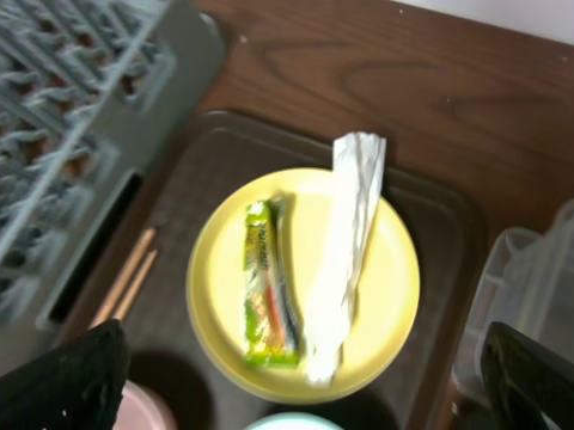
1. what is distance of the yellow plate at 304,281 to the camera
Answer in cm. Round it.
roughly 33 centimeters
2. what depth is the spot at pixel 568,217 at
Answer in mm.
roughly 221 millimeters
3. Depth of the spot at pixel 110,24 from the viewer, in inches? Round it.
roughly 16 inches
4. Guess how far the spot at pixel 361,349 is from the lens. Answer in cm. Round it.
roughly 30 centimeters
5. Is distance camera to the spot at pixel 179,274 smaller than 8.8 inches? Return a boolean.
false
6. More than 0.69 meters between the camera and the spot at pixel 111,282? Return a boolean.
false
